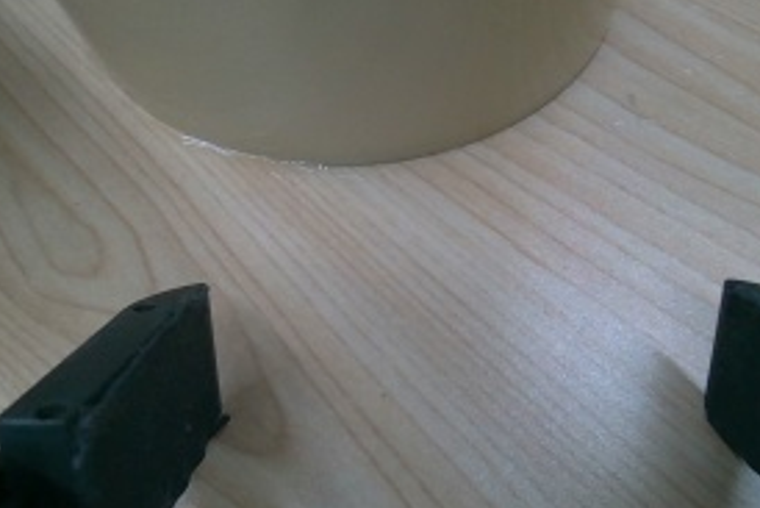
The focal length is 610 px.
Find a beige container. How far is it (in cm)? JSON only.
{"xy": [342, 51], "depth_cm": 9.8}
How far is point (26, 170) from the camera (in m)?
0.125
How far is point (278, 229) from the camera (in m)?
0.117
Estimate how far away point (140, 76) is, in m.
0.118
